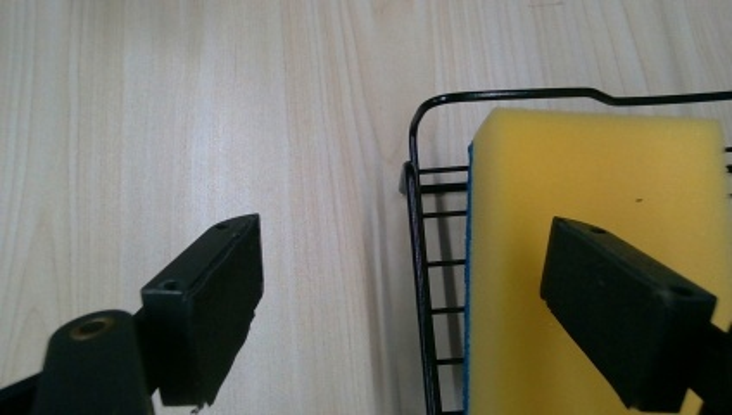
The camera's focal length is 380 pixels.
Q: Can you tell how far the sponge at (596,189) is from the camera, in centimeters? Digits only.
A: 11.2
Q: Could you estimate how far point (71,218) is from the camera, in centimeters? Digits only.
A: 18.0
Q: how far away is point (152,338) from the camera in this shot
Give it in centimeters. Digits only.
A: 6.0
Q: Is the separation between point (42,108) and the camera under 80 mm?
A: no
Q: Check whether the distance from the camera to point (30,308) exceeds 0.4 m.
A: no
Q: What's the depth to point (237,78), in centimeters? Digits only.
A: 19.2
